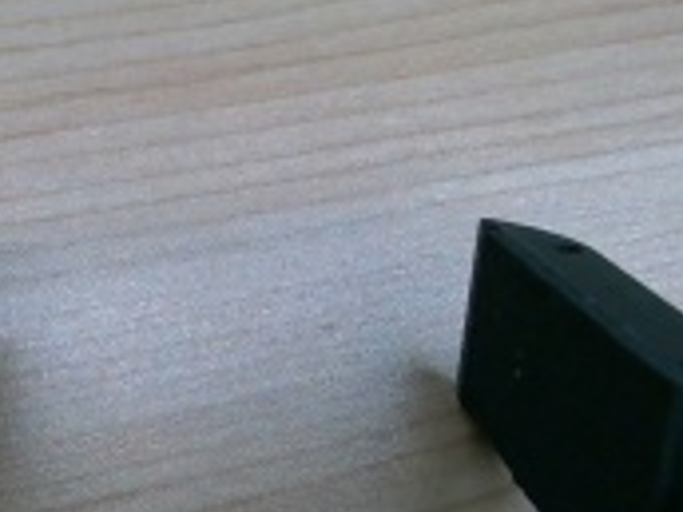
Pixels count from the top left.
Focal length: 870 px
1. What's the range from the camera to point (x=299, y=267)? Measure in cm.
around 12.0 centimeters
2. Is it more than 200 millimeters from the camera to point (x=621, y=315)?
no
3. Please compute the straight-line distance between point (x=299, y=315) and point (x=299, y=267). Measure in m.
around 0.007 meters
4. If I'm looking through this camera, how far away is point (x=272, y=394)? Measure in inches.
around 4.4 inches
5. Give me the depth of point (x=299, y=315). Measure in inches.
around 4.6 inches
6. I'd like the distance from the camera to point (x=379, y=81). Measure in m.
around 0.138 meters
